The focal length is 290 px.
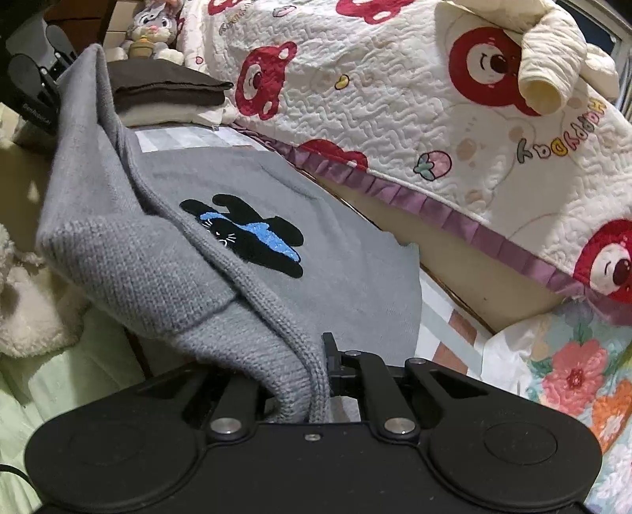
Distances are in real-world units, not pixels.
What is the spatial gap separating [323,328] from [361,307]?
8.1cm

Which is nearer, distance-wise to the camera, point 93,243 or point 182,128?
point 93,243

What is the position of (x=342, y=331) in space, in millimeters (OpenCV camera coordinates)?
(37, 67, 342)

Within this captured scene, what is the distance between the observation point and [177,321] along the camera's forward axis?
8.1 centimetres

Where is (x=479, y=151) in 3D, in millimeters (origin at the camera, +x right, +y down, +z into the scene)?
(320, -234, 456)

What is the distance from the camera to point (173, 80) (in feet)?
1.736

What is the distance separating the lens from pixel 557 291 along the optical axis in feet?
1.292

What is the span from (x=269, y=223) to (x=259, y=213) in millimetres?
29

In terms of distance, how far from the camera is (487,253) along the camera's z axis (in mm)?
488

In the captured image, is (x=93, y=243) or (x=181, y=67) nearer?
(x=93, y=243)

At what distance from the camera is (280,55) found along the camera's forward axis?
2.049ft

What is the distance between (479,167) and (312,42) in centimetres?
50.3

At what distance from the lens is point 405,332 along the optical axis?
0.391m

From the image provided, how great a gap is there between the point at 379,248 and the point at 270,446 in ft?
1.664

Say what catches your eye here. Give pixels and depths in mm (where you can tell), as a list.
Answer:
- floral cover (577, 380)
- grey knit sweater (356, 285): 419 mm

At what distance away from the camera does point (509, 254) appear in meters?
0.458

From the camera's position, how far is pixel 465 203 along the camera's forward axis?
0.497 meters

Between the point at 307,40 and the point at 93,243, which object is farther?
the point at 307,40
